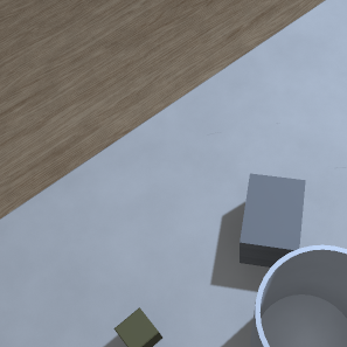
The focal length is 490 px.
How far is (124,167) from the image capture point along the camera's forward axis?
0.462 m

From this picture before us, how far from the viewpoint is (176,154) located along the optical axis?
18.20 inches

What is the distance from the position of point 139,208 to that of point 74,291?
90mm

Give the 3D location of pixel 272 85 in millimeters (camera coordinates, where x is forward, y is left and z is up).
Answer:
(489, -101, 89)

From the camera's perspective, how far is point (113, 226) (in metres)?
0.434

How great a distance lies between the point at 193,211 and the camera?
0.432 metres

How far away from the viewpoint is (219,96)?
490mm

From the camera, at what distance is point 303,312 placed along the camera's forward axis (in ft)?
1.228

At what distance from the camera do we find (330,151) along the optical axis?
1.460ft

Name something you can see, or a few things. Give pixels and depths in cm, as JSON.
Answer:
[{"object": "block", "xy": [271, 219], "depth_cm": 36.8}, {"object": "mug", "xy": [325, 322], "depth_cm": 36.9}, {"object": "cube", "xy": [138, 333], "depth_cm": 36.2}]

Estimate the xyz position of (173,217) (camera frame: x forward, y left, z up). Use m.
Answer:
(0.431, 0.000, -0.039)

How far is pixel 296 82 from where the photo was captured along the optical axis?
1.599 feet
